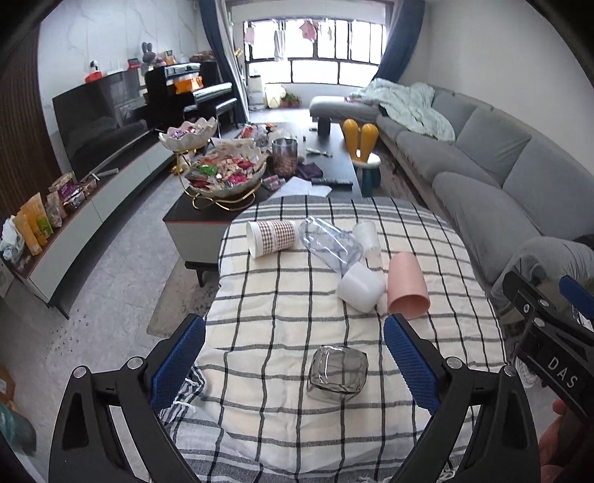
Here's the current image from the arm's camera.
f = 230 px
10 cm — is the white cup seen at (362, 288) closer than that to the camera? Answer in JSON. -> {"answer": false}
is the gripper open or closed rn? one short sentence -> The gripper is open.
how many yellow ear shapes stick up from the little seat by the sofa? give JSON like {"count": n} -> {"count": 2}
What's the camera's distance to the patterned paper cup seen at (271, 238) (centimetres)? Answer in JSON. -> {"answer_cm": 42.1}
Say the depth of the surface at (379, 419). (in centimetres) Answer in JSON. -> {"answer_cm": 24.1}
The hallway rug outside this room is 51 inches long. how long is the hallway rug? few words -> 51 inches
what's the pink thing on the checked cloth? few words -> a pink cup
